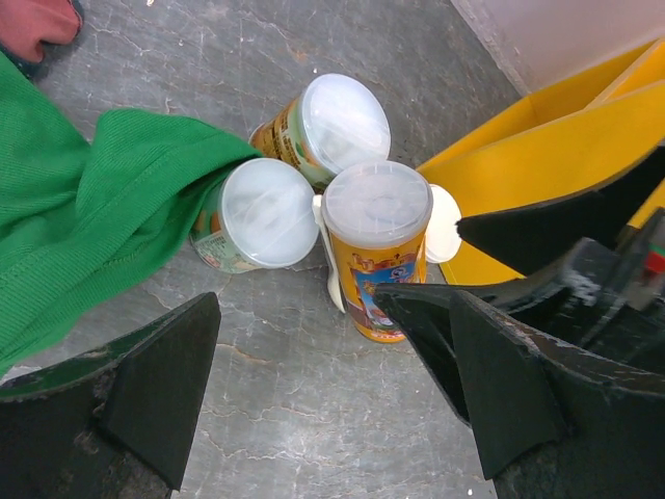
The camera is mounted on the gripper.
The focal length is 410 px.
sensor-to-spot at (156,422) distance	9.8 cm.
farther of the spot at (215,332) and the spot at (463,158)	The spot at (463,158).
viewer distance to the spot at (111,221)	21.4 cm.
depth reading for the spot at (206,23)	31.3 cm.
